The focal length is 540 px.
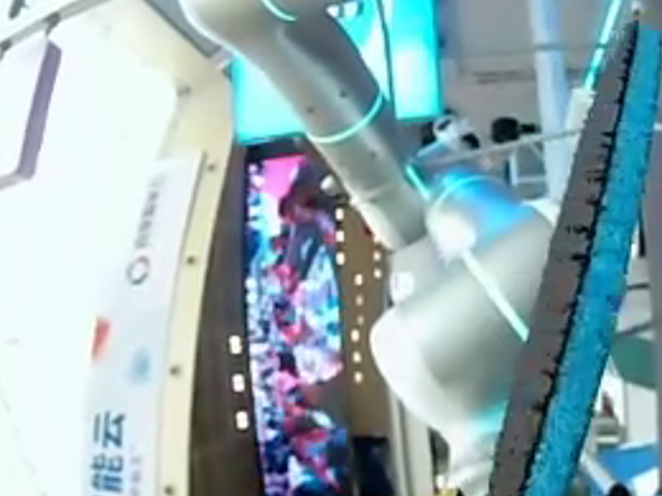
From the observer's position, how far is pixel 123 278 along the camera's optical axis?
216.40 inches

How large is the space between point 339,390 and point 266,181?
103.98 inches

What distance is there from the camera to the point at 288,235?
6504 mm

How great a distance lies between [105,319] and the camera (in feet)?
17.83

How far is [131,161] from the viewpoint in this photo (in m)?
5.54

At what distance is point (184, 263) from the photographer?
5.45 metres

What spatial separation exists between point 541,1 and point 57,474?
6.02 m

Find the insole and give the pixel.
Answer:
[574, 303]

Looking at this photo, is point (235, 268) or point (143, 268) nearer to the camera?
point (143, 268)

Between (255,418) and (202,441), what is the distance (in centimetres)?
96.4

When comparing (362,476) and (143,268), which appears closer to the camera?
(143,268)

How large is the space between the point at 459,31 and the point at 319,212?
294.6cm

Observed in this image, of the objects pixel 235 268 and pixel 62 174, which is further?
pixel 235 268

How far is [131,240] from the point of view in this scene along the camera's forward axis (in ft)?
18.33

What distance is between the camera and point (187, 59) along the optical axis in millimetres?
4983

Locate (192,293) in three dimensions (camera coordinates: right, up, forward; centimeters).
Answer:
(-143.0, -43.1, 535.5)

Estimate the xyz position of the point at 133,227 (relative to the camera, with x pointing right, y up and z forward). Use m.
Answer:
(-2.180, 0.242, 5.613)

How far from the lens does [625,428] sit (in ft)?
7.51
